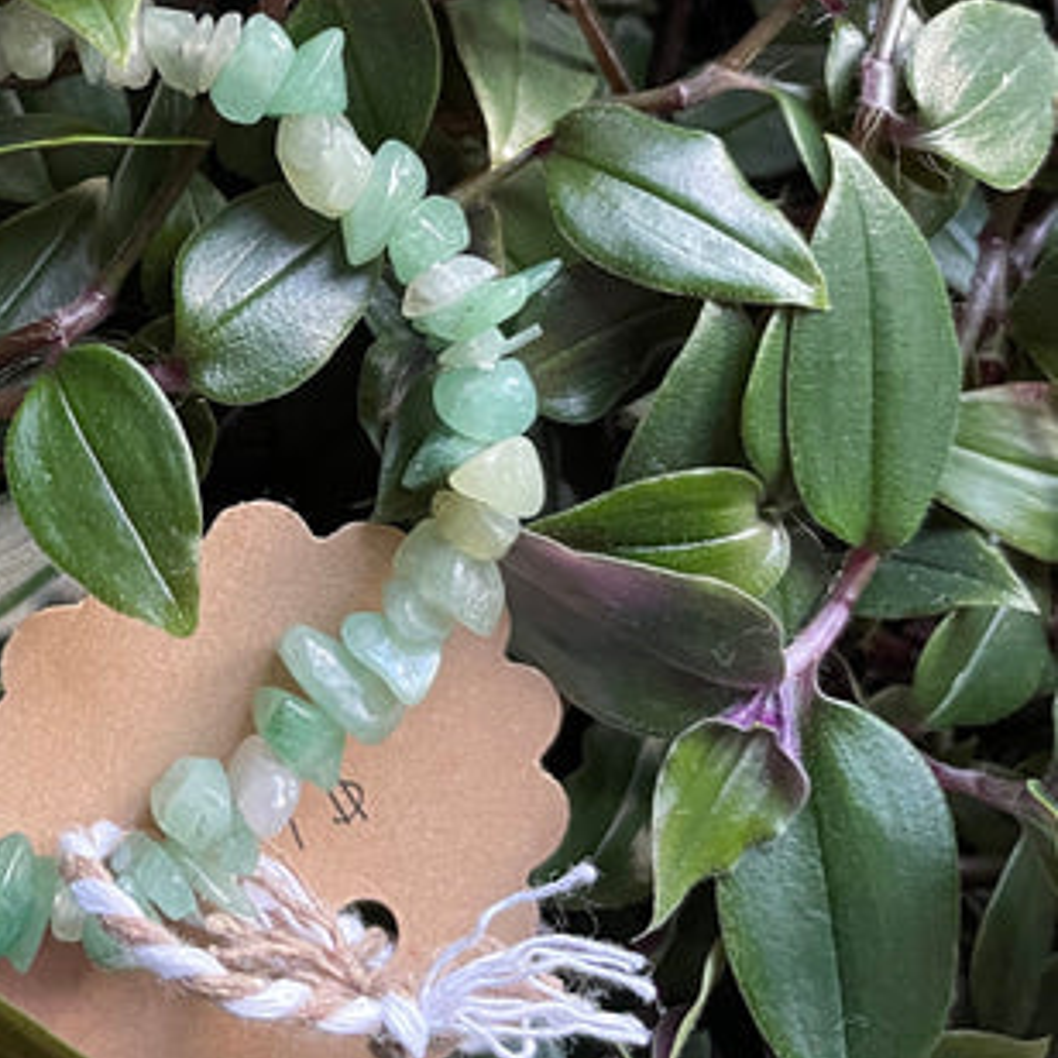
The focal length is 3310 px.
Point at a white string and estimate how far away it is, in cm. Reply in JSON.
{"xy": [362, 966], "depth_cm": 24.7}
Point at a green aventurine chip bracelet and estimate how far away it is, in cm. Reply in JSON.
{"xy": [304, 726], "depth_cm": 25.2}
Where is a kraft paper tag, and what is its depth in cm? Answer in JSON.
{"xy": [338, 839], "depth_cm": 26.0}
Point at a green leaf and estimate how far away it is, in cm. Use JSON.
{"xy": [850, 925], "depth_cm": 25.4}
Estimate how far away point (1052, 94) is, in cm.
26.6
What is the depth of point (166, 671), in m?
0.258
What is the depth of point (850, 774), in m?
0.258
